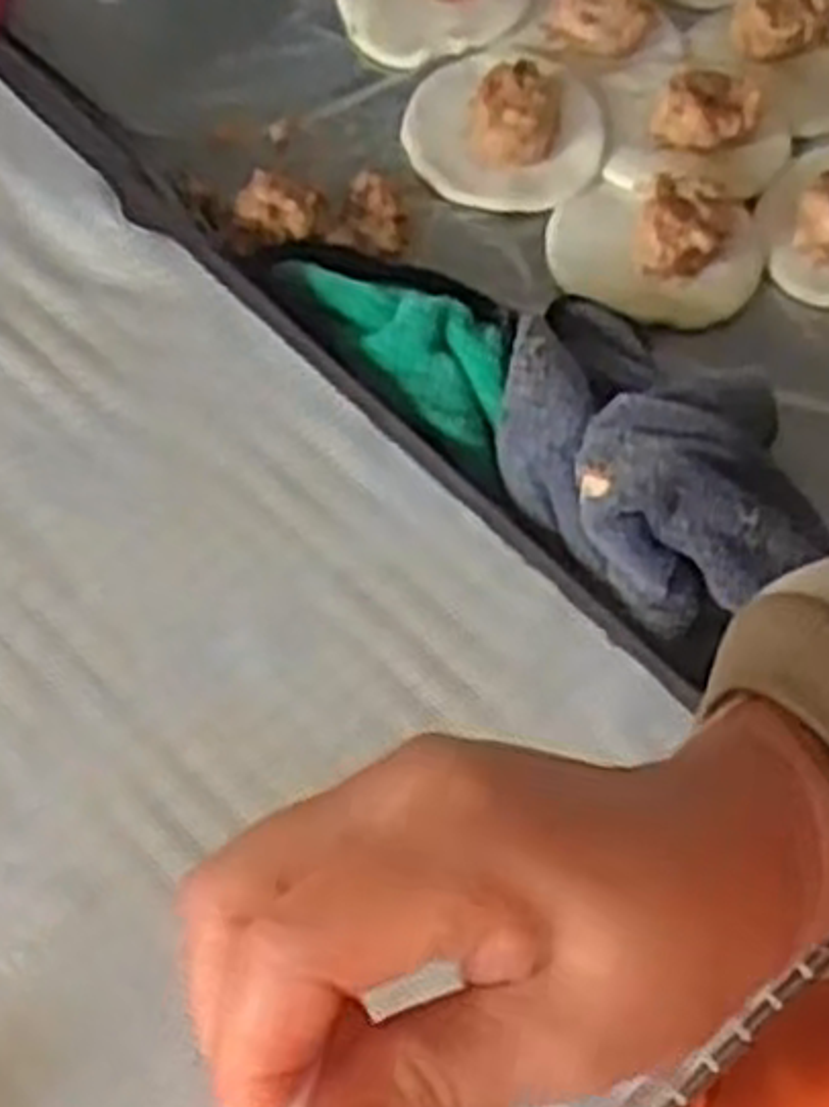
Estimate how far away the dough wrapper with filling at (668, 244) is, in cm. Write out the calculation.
Endpoints: (544, 252), (765, 252)
Real size ≈ 9.1 cm
Size in pixels = 765 − 544 = 221 px
Focal length ≈ 1480 px
Depth = focal length × real size ÷ size in pixels = 1480 × 9.1 ÷ 221 = 60.9 cm
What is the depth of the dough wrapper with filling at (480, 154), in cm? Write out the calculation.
Endpoints: (399, 132), (606, 132)
Real size ≈ 9.0 cm
Size in pixels = 606 − 399 = 207 px
Depth = focal length × real size ÷ size in pixels = 1480 × 9.0 ÷ 207 = 64.3 cm
